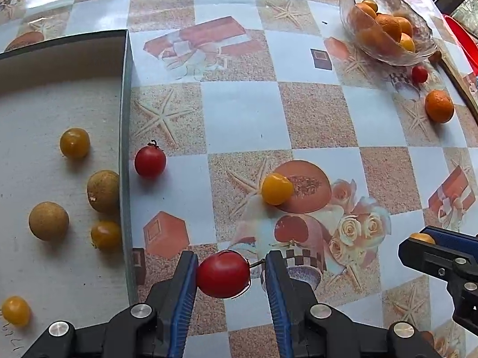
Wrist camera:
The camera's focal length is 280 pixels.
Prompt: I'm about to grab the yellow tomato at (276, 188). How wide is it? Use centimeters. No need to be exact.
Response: 2 cm

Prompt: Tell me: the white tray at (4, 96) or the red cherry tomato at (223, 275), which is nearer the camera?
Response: The red cherry tomato

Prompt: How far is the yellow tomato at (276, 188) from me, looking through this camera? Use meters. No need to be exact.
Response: 0.19 m

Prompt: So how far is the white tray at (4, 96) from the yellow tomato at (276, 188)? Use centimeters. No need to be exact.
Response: 25 cm

